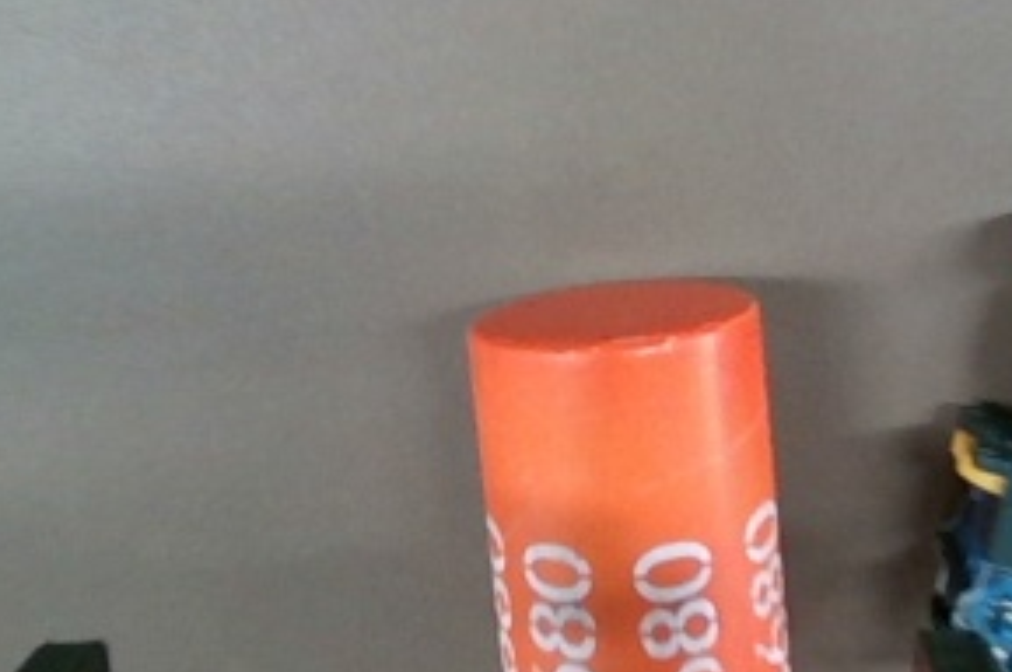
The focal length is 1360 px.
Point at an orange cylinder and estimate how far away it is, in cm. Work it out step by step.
Location: (621, 393)
Edge pixels: (495, 589), (777, 563)
Apparent size = √((777 − 495)² + (589 − 563)²) = 283 px
True size ≈ 4.3 cm
Distance from the camera = focal length × true size ÷ apparent size = 1360 × 4.3 ÷ 283 = 20.7 cm
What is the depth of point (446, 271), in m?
0.237
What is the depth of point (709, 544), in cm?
19.9
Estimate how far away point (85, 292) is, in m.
0.244
